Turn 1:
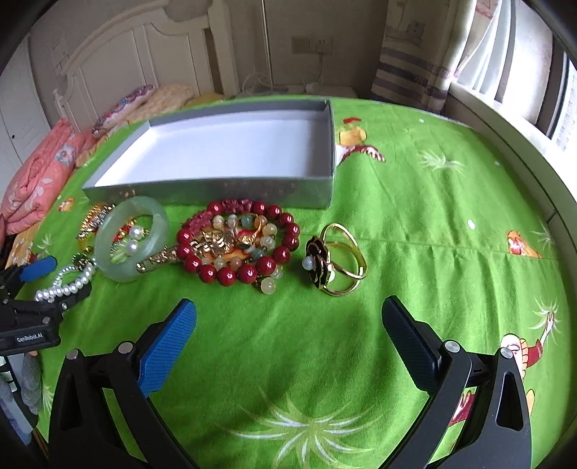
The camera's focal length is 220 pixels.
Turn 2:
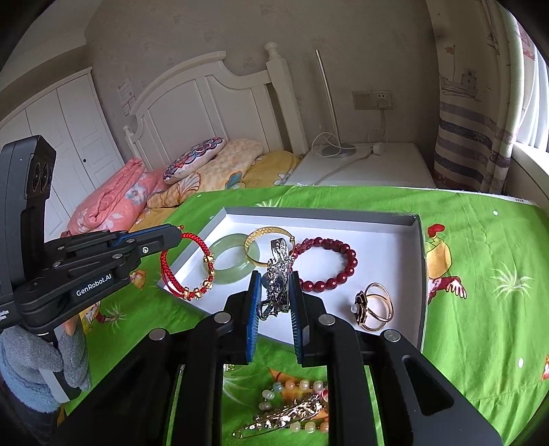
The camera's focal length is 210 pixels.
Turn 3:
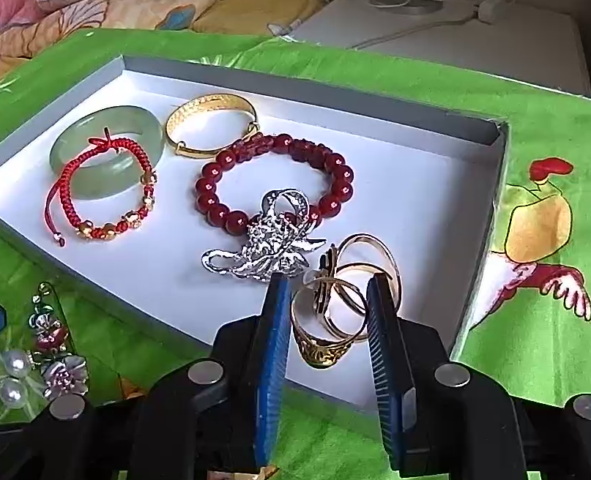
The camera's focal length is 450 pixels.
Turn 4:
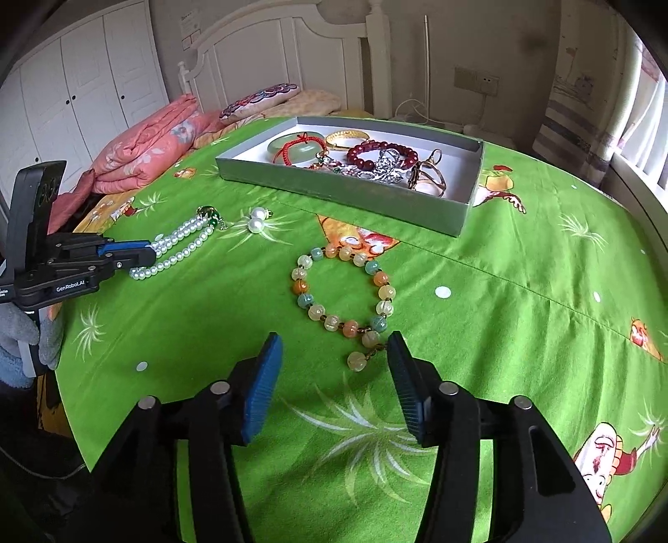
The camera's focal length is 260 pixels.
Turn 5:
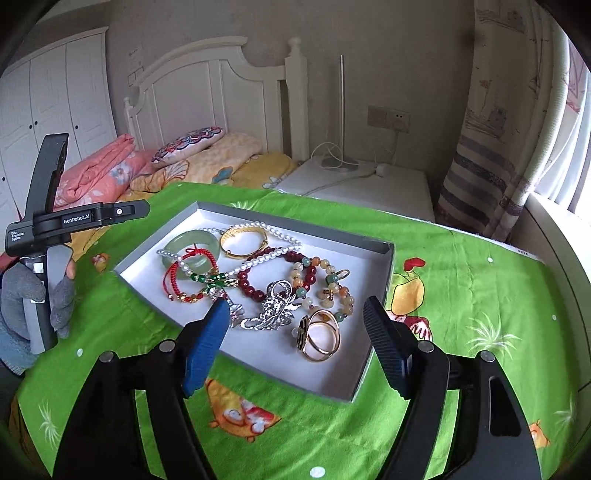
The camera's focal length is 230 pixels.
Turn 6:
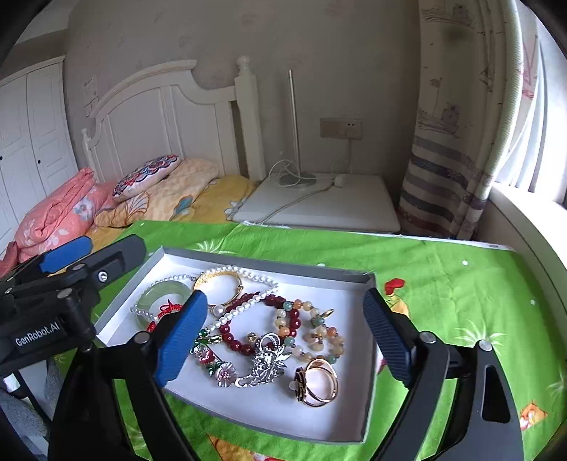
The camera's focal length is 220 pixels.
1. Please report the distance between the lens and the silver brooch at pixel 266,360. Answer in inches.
6.6
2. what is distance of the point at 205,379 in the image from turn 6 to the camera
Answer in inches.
6.4
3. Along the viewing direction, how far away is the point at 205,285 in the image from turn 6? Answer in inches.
10.4
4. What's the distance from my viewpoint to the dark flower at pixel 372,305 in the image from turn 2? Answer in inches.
6.9
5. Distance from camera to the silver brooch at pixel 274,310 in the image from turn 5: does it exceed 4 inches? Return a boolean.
True
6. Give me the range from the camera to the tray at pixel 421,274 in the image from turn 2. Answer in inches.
6.2
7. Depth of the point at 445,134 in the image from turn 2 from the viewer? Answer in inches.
18.0
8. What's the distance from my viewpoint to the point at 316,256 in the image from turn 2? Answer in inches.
9.6
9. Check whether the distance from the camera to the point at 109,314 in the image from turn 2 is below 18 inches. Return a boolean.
True
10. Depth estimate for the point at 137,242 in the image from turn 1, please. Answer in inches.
6.1
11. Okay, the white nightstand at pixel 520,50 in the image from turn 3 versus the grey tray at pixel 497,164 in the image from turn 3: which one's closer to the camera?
grey tray
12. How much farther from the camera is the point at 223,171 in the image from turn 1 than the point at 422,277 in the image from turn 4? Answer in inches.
1.8
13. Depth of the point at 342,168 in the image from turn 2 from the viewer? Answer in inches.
28.2
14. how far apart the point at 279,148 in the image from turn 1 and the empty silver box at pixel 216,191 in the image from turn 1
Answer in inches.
3.8
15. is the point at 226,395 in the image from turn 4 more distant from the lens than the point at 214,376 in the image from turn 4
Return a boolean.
False
